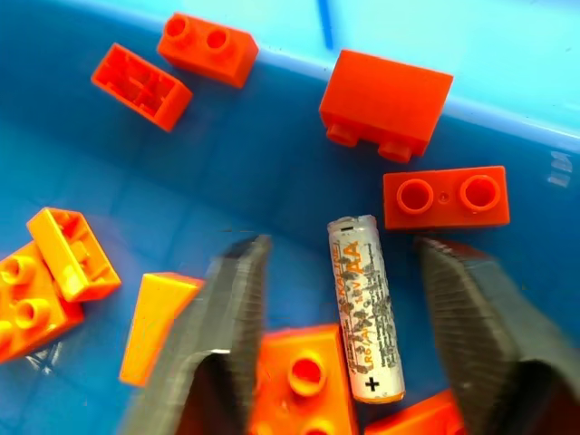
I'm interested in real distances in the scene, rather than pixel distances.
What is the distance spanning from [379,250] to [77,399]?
114 mm

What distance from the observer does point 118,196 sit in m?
0.132

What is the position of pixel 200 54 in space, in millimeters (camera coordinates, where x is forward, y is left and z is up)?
(122, 29, 55)

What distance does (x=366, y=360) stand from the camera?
0.321 ft

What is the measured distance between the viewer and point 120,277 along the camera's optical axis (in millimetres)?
126

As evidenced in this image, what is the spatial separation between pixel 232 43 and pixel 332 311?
93 mm

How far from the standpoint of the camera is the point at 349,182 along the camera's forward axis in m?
0.116

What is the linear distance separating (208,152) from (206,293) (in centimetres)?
6.7

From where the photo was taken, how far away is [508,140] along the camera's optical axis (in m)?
0.107

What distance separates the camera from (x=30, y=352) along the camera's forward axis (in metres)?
0.127

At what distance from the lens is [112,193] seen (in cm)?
13.3

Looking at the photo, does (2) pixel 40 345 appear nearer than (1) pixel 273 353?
No

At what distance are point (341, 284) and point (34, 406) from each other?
0.117 m

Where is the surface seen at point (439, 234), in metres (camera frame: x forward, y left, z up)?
(0.107, -0.046, -0.005)

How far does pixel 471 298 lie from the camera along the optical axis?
0.069m

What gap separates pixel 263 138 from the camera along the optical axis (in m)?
0.124

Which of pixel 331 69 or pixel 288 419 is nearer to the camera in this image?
pixel 288 419

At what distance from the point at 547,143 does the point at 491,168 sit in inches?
1.02

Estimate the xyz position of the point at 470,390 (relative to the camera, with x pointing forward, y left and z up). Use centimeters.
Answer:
(7.1, -3.7, -3.5)

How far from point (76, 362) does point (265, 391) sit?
0.074 metres
